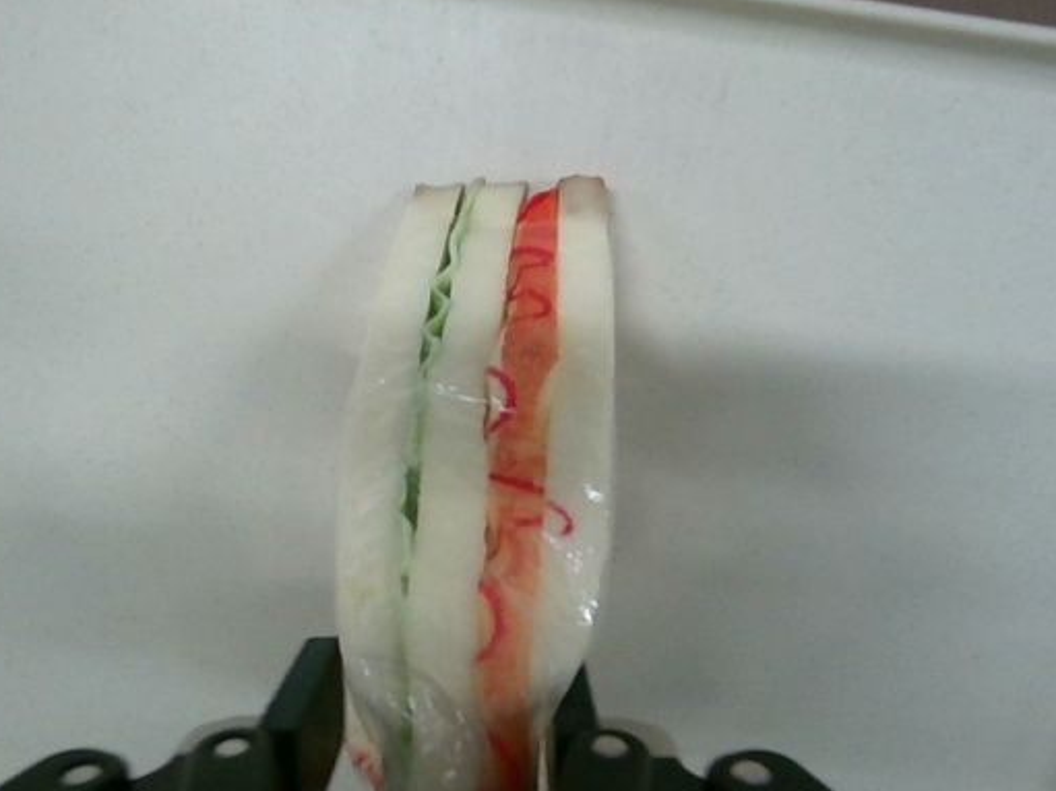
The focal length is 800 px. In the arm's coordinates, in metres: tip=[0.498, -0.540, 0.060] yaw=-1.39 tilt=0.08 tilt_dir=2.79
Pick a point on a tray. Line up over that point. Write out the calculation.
Tray: at (135, 141)
Where the gripper would land: (446, 678)
Offset right in the image ~ -0.078 m
Offset up in the image ~ 0.111 m
Image right, in the arm's axes = (cos(yaw), sin(yaw)) = (cos(-1.39), sin(-1.39)) = (0.180, -0.984)
Image up, in the arm's axes = (-sin(yaw), cos(yaw)) = (0.984, 0.180)
Move = offset right * image right + offset up * image up = -0.078 * (0.180, -0.984) + 0.111 * (0.984, 0.180) = (0.095, 0.097) m
Goal = tip + move = (0.498, -0.540) + (0.095, 0.097) = (0.593, -0.443) m
Length of the move = sqrt(0.095**2 + 0.097**2) = 0.136 m
Lined up before the move (within 0.02 m)? 0.136 >= 0.02, so no
